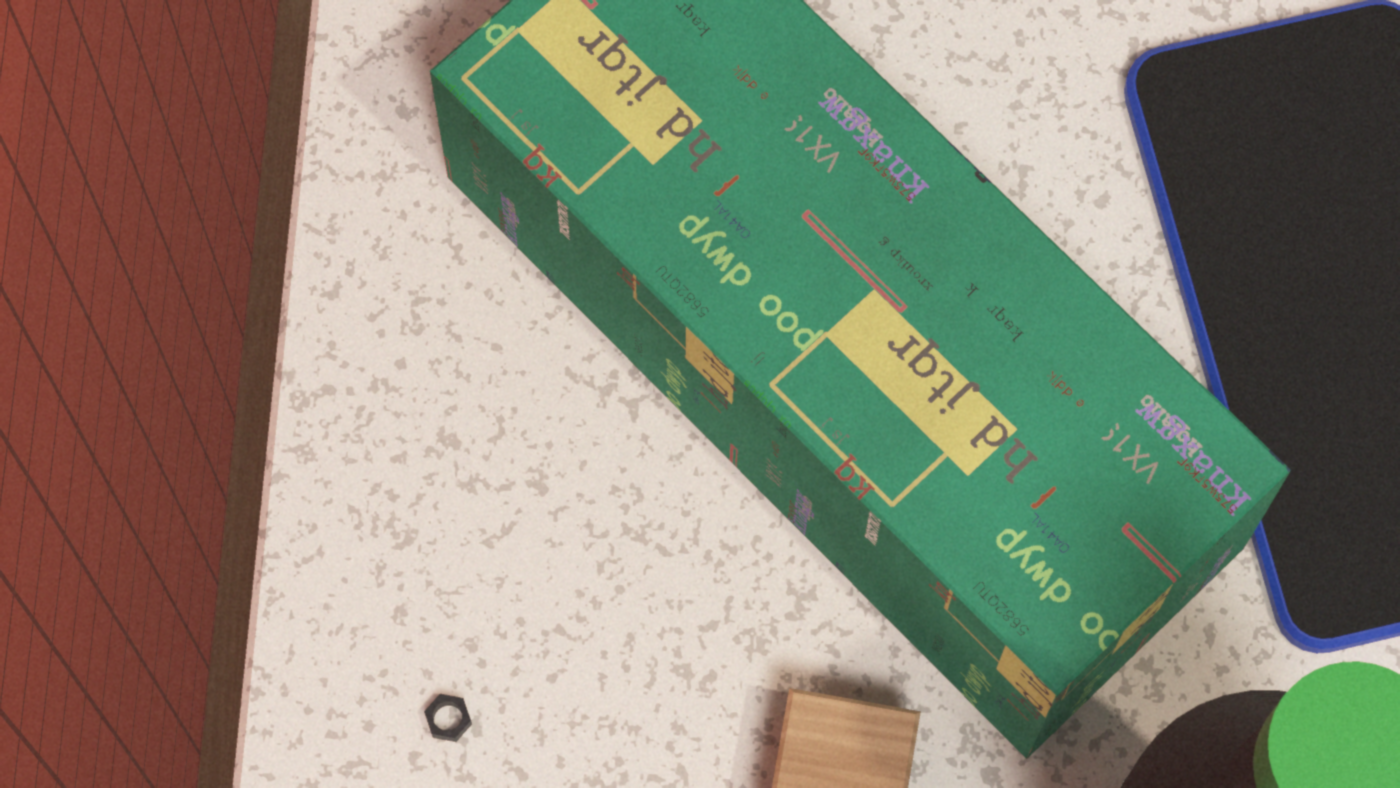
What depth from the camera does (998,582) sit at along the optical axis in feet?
2.634

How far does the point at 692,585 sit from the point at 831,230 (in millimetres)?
100

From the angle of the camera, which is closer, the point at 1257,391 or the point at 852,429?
the point at 852,429

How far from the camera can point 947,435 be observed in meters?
0.812

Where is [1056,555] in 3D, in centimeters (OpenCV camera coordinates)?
(7.6, 3.5, 80.5)

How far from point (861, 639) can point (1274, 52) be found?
17.5cm

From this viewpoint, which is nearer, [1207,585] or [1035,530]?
[1035,530]

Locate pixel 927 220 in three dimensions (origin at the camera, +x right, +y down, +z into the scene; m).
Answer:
(0.050, -0.038, 0.826)

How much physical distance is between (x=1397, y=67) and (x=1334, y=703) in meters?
0.308

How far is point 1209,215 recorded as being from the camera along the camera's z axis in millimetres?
894

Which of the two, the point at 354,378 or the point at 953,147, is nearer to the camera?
the point at 953,147

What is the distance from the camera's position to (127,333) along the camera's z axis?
4.850 ft

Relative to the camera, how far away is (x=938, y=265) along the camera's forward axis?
32.41 inches

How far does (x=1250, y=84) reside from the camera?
35.57 inches

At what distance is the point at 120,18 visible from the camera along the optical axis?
141.6 centimetres

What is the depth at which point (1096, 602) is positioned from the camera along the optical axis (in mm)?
802

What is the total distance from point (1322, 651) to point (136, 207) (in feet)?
2.379

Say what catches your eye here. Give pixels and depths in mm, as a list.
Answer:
- box [861, 331]: 819 mm
